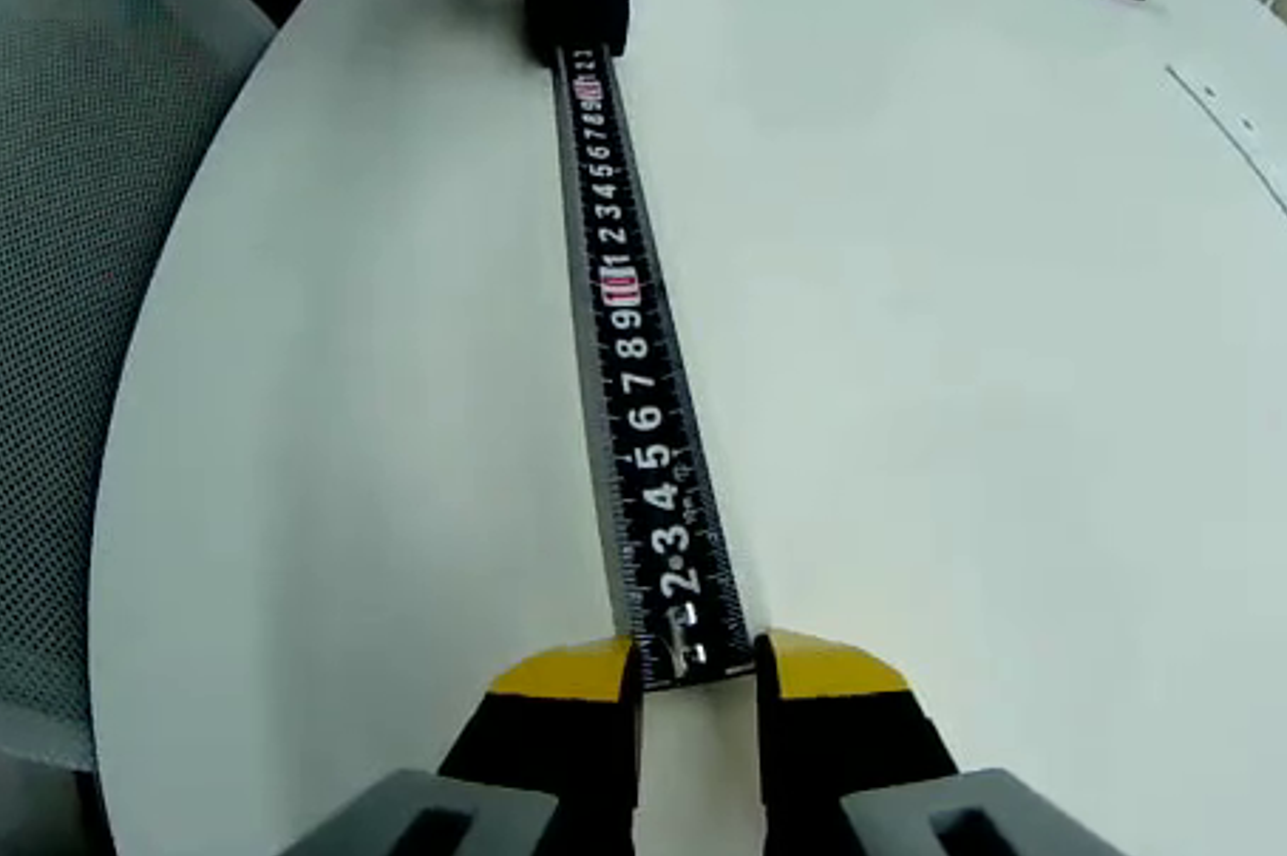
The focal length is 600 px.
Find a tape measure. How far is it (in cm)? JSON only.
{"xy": [678, 610], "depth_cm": 12.1}
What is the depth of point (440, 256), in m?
0.19
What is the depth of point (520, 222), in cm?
19.2
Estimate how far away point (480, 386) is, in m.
0.16
